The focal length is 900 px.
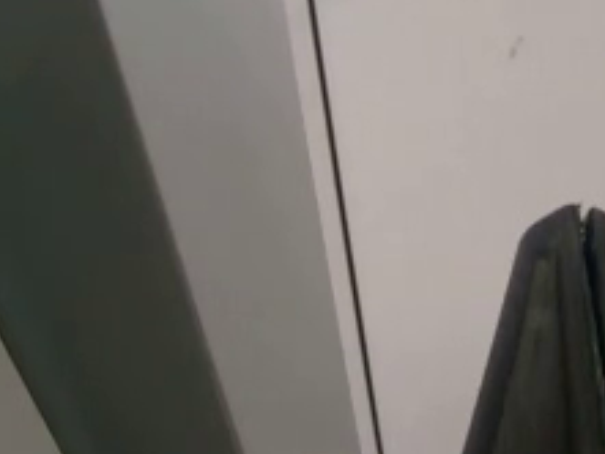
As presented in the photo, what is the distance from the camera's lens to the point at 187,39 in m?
0.751

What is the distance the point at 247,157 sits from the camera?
0.814 meters

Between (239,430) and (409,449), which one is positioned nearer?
(409,449)

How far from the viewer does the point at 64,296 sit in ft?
1.994

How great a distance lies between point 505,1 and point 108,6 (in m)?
0.423

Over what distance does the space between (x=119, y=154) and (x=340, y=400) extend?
40.1 cm

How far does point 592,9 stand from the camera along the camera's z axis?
1.295 feet

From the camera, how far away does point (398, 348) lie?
528mm

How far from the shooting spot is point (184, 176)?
830 mm

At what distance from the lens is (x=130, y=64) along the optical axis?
2.523ft

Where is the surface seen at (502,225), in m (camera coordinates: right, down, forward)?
(0.106, -0.001, 0.472)

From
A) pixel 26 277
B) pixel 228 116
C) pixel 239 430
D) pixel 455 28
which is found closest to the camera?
pixel 455 28

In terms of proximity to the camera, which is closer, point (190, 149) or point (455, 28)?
point (455, 28)

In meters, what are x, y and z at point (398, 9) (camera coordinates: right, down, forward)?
(0.042, -0.094, 0.397)

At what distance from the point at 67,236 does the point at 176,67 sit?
0.666 ft

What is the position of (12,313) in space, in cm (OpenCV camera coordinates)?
(-15.2, 4.8, 53.3)

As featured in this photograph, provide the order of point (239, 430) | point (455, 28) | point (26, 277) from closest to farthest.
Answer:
point (455, 28)
point (26, 277)
point (239, 430)

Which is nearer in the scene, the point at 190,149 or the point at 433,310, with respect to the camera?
the point at 433,310

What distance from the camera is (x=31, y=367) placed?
1.811 ft

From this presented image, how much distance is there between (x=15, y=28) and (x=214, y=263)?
1.178 feet

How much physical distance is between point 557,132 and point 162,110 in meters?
0.431

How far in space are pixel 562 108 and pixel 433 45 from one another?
0.073m

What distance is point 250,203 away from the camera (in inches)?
33.26
